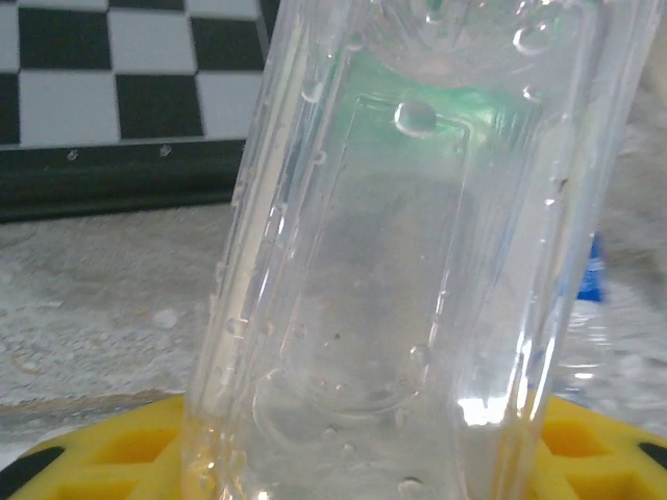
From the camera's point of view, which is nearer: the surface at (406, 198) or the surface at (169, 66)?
the surface at (406, 198)
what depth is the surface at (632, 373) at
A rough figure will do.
approx. 11 inches
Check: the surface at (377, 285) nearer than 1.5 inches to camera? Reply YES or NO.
NO
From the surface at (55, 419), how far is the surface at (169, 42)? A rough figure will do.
approx. 8 inches
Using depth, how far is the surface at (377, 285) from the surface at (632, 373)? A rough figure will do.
approx. 11 inches
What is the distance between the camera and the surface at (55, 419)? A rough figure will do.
approx. 7 inches
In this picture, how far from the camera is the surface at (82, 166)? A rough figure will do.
approx. 7 inches
